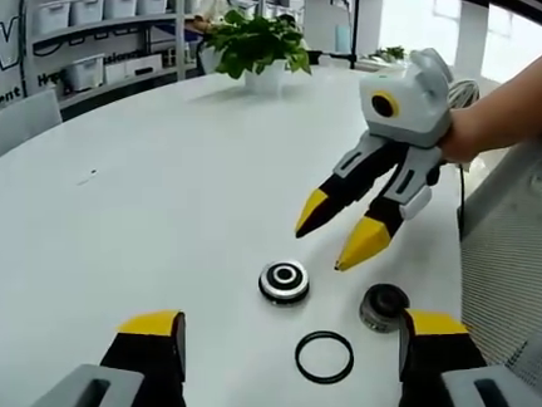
Q1. Estimate the distance between the camera and the surface at (x=392, y=37). [metres]
A1. 4.00 m

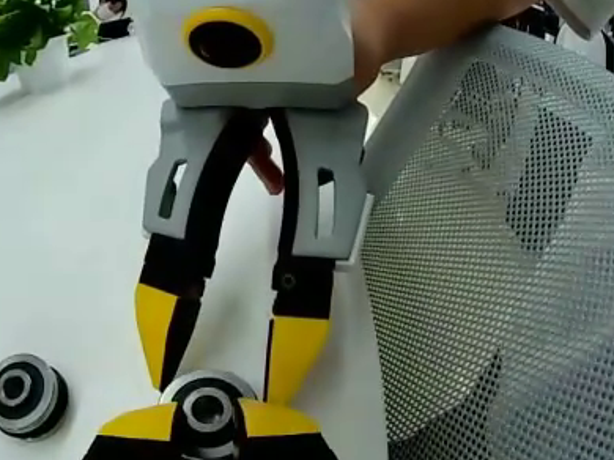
Q2. Estimate the distance between the camera and the surface at (x=276, y=359). [metres]
A2. 0.12 m

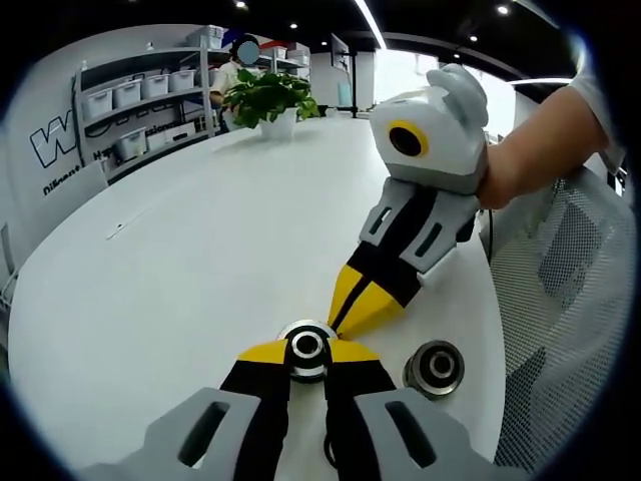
Q3. Estimate the distance between the camera and the surface at (x=166, y=151). [metres]
A3. 1.83 m

